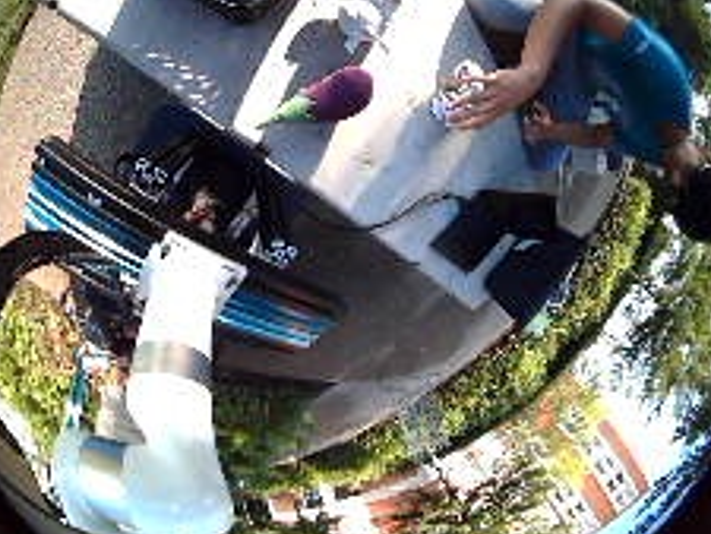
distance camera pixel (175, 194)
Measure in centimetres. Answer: ~51.1 cm
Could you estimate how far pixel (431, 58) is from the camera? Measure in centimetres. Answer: ~38.3 cm
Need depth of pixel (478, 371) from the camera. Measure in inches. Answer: ~160.8 in
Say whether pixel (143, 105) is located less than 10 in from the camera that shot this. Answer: No
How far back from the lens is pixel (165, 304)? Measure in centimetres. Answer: ~24.6 cm
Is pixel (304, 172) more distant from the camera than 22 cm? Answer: Yes
